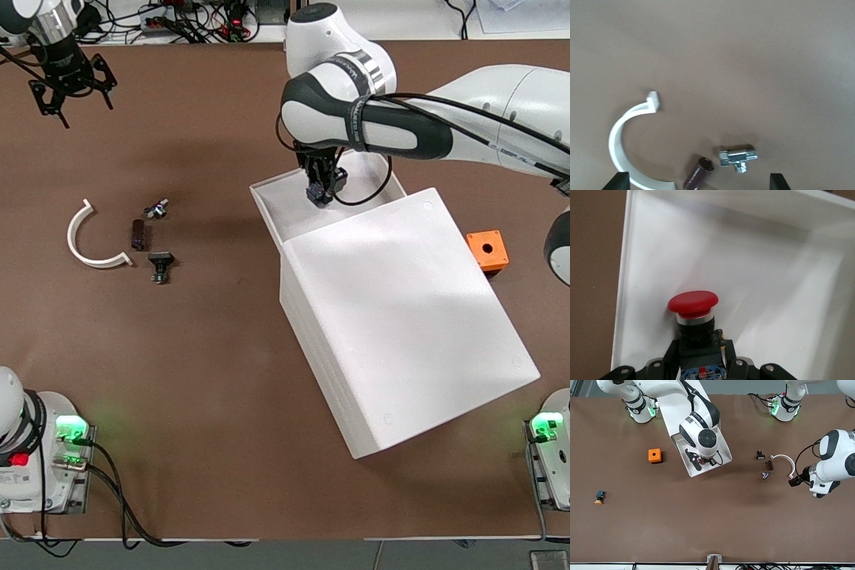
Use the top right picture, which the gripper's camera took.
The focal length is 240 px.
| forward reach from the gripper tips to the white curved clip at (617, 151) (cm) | 22.6 |
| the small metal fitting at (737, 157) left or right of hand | right |
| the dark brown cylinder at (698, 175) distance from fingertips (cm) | 23.0 |
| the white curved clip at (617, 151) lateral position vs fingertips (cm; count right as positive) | -15.2 |
